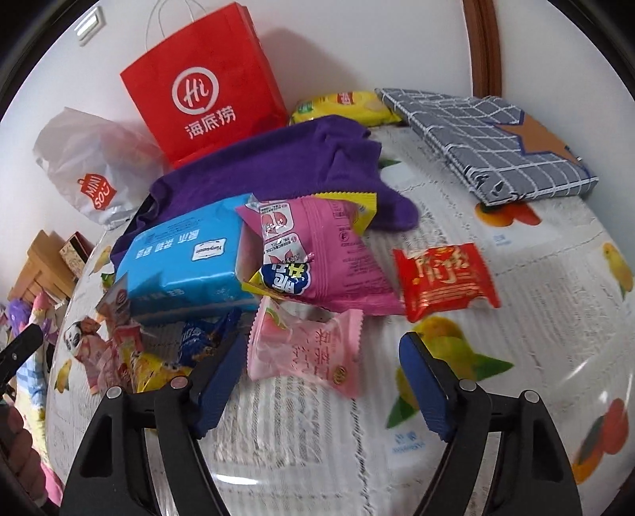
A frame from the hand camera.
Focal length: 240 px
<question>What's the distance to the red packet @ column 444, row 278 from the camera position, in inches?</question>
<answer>6 in.</answer>
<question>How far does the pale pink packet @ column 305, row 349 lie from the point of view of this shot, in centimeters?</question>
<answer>13 cm.</answer>
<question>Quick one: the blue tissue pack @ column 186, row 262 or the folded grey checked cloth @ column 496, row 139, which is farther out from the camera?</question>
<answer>The folded grey checked cloth.</answer>
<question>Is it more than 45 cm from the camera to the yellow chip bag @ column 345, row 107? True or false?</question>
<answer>False.</answer>
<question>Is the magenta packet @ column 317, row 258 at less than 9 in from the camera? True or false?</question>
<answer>True.</answer>
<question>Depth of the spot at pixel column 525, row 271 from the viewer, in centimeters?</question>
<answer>15 cm.</answer>
